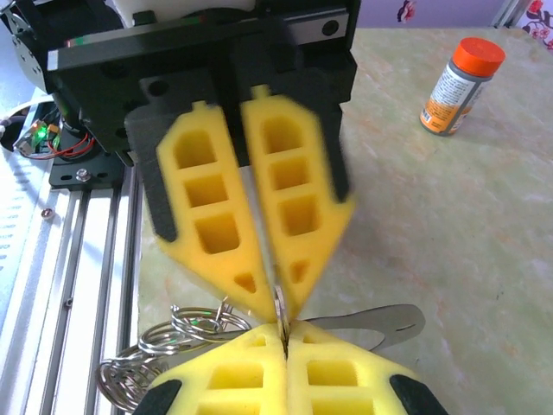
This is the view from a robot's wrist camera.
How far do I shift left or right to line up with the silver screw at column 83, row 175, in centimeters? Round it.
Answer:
left: 20
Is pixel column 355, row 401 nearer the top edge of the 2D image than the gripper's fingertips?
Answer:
no
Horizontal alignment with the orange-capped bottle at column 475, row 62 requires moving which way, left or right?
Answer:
right
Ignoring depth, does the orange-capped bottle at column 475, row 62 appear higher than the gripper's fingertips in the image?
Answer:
yes
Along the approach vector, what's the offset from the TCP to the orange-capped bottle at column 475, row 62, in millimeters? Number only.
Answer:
331
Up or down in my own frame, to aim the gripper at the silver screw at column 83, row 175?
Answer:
down
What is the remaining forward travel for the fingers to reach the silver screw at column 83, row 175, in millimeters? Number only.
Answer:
253
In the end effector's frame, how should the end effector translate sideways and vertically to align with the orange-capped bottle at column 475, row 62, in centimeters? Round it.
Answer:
right: 21 and up: 6
